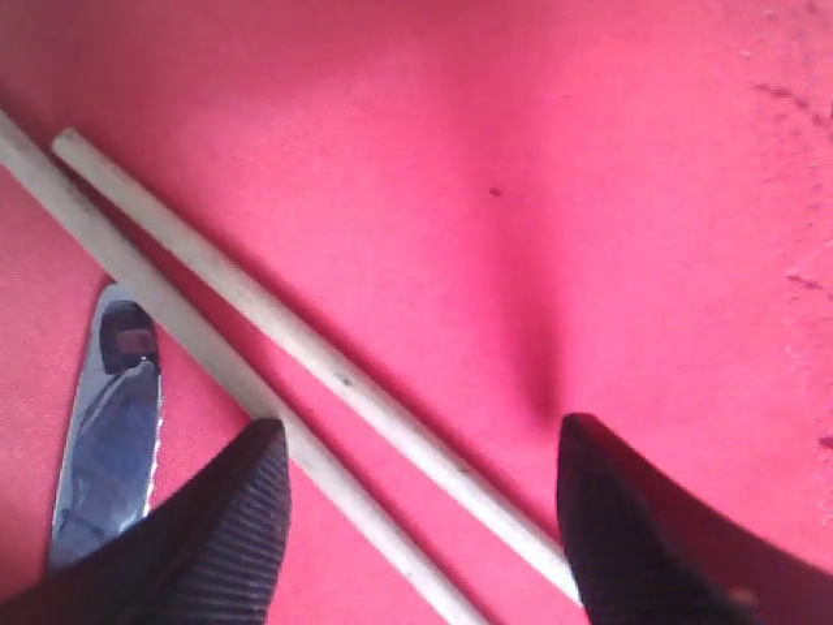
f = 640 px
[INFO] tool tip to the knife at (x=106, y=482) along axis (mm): 7
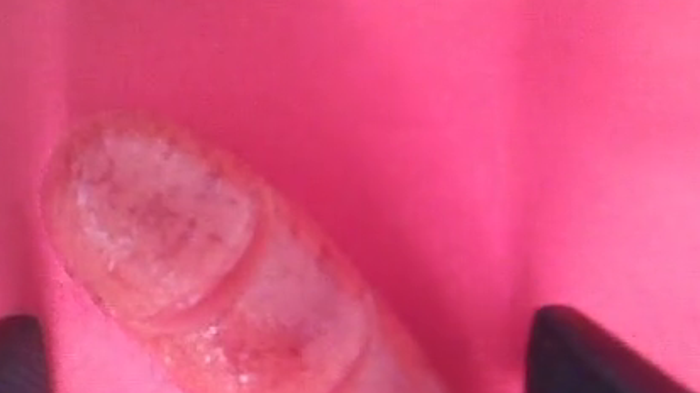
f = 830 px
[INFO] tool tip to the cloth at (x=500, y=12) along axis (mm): 28
